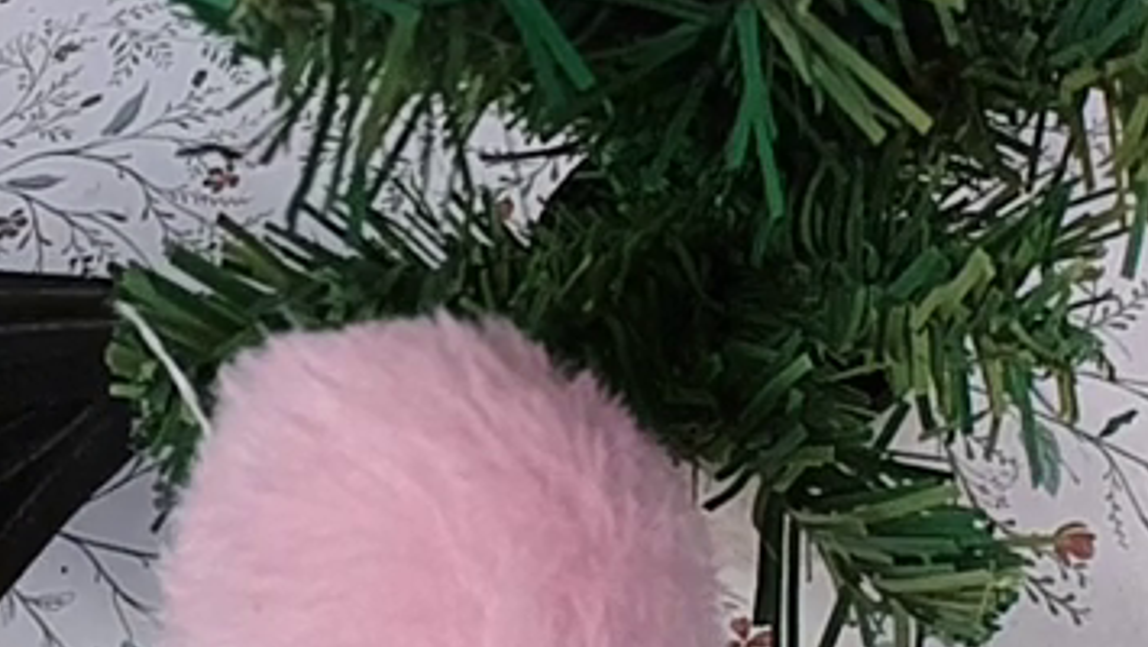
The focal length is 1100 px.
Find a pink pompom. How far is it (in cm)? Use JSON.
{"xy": [444, 638], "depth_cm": 7.4}
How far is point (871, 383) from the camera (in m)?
0.13
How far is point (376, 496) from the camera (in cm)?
7.9
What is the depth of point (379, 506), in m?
0.08
